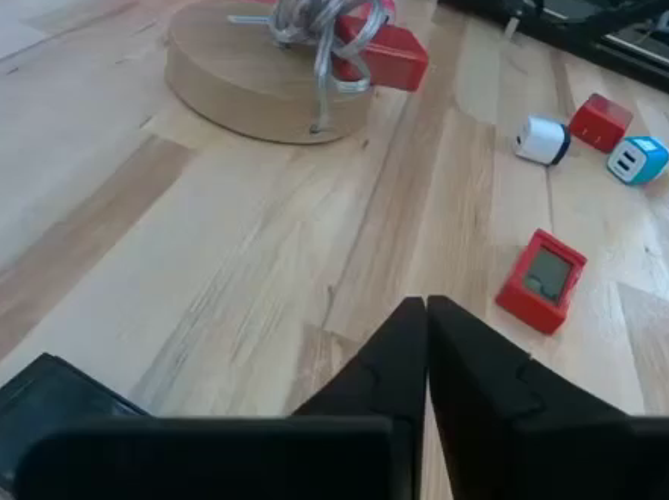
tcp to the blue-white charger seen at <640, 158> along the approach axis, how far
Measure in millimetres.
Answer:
310
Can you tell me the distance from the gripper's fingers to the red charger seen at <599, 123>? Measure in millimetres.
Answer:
407
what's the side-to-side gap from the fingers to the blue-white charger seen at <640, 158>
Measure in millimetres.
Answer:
right by 202
